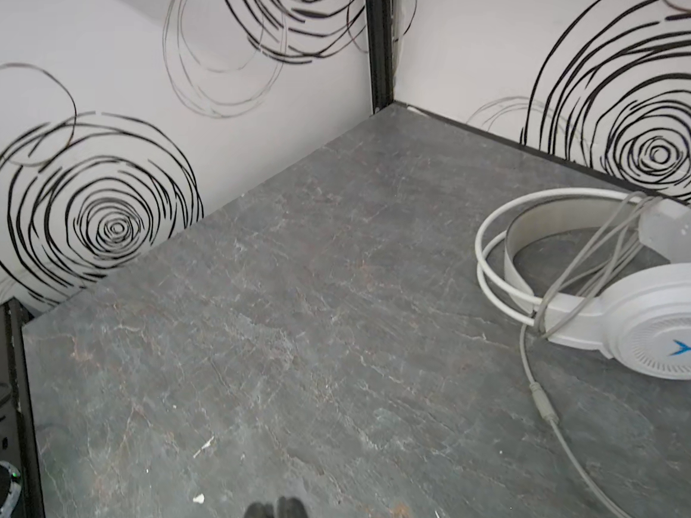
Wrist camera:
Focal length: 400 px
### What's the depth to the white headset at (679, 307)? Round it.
I'd estimate 32 centimetres.

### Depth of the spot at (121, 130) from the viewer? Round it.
55 centimetres.

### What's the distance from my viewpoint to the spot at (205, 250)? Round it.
The spot at (205, 250) sits about 56 centimetres away.

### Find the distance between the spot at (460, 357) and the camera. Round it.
Looks like 40 centimetres.

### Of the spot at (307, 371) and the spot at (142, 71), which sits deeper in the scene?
The spot at (142, 71), it's more distant.

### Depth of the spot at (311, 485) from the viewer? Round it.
Looks like 33 centimetres.

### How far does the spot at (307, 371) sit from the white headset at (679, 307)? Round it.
Somewhere around 29 centimetres.

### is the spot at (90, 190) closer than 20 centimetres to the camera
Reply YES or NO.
NO

